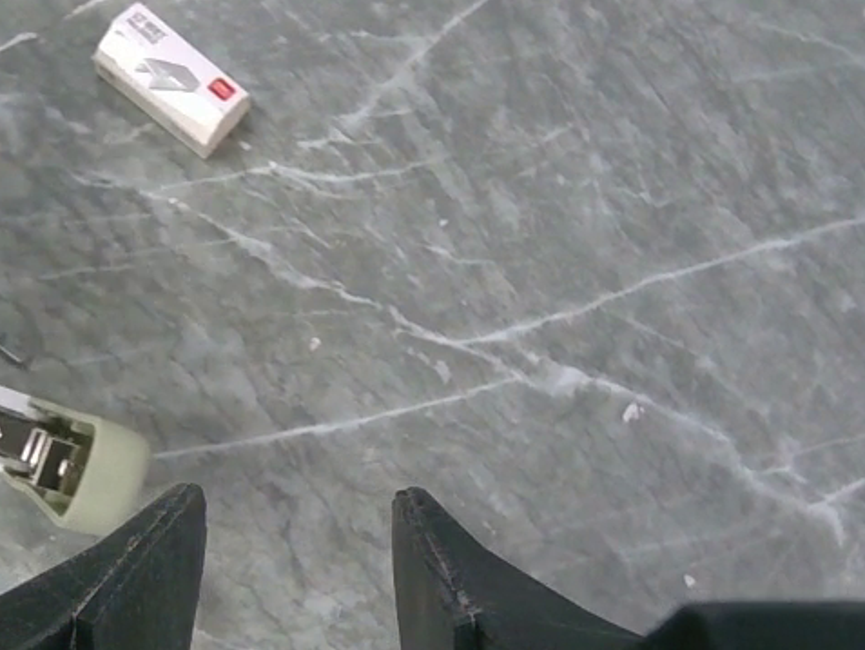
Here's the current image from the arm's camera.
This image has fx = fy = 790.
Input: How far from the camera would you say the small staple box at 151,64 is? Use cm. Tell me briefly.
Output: Maybe 29.2 centimeters.
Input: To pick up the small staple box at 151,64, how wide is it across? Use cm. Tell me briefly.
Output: It's about 3.0 centimeters across.
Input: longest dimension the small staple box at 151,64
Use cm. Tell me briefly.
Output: Estimated 5.7 centimeters.
